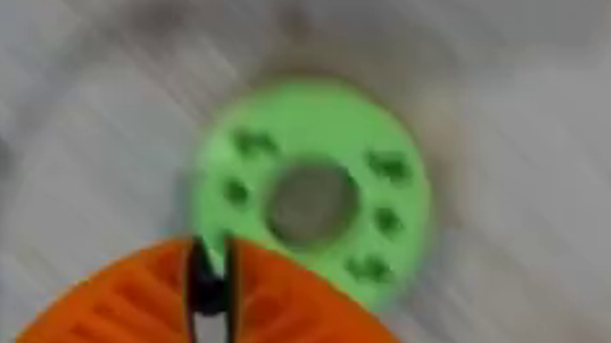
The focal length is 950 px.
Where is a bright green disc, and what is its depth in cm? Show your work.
Position in the image: (313, 185)
Endpoints: (200, 154), (429, 213)
Size in pixels = sqrt((429 - 200)**2 + (213 - 154)**2) = 236 px
Actual size ~ 8.8 cm
Depth = focal length * actual size / size in pixels = 950 * 8.8 / 236 = 35.4 cm
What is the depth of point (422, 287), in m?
0.383
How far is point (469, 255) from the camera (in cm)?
38.0
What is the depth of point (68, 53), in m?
0.364
